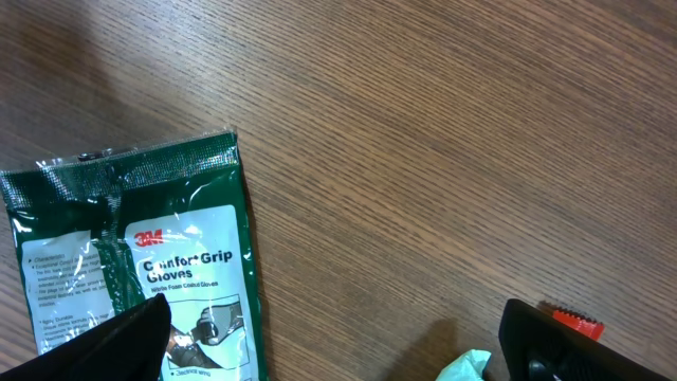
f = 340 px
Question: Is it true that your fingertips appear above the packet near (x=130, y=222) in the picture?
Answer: No

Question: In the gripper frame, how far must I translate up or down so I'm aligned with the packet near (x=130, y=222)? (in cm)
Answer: 2.2cm down

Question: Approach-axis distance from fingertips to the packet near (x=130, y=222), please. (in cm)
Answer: 8.8cm

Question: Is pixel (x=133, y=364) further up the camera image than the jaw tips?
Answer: No

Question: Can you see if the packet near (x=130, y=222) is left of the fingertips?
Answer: Yes

